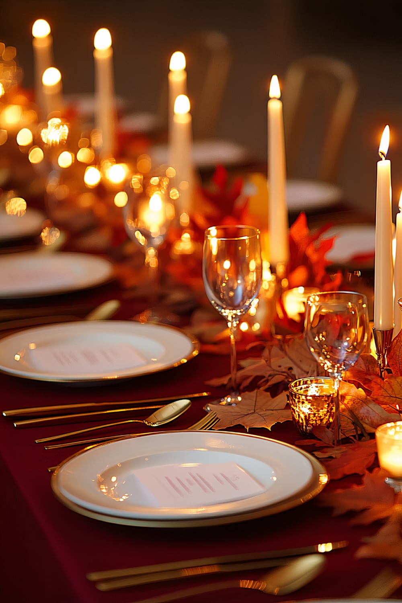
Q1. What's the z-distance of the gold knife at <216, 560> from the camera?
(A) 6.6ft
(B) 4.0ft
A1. B

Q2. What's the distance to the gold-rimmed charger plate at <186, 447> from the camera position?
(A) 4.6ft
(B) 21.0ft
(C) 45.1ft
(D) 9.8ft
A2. A

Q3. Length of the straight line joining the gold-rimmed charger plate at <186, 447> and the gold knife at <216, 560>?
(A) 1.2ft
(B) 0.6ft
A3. B

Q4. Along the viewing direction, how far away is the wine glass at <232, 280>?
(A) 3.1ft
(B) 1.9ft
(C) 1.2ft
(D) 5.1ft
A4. D

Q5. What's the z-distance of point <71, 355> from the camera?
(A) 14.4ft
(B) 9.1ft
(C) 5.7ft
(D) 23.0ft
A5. C

